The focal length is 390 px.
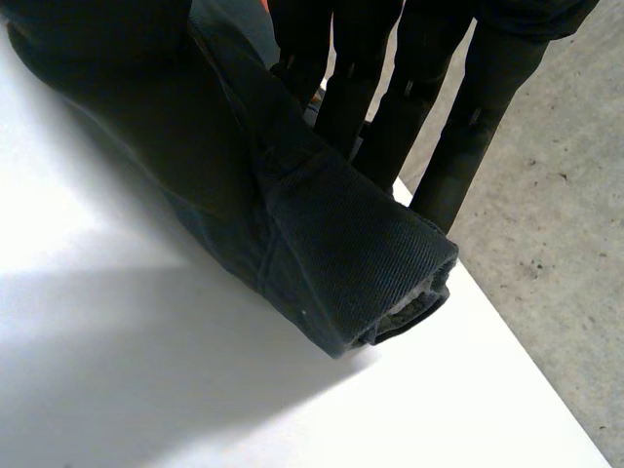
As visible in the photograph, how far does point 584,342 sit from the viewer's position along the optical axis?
1.561 feet

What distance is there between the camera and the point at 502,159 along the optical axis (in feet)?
1.760

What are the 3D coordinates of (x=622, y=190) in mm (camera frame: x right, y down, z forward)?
(373, -48, 452)

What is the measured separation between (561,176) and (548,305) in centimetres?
16.9

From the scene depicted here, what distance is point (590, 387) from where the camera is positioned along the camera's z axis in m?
0.472

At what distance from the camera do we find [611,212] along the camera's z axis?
0.459 m

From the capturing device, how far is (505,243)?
53.5 cm

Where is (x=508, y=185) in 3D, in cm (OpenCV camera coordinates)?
(27.9, -6.3, 53.3)

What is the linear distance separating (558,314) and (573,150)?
0.694 feet

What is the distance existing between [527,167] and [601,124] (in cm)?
9.1

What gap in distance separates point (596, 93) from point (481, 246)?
0.236 meters

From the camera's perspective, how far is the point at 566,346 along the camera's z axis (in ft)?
1.600

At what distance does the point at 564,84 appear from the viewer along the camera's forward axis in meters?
0.491

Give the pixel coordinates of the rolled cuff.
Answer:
(360, 253)

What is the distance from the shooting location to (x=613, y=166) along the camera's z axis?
1.503 feet
